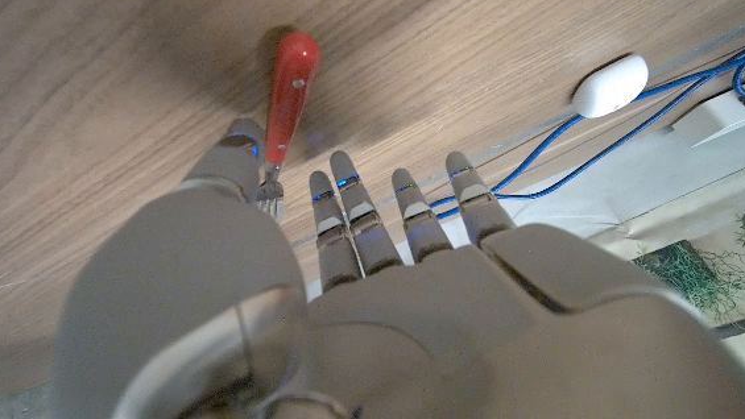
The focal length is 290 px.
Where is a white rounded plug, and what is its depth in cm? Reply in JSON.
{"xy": [611, 87], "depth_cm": 24.1}
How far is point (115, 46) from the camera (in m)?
0.112
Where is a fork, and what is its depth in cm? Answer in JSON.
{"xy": [298, 54], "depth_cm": 12.1}
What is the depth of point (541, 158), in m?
0.421
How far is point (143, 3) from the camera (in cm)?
10.3
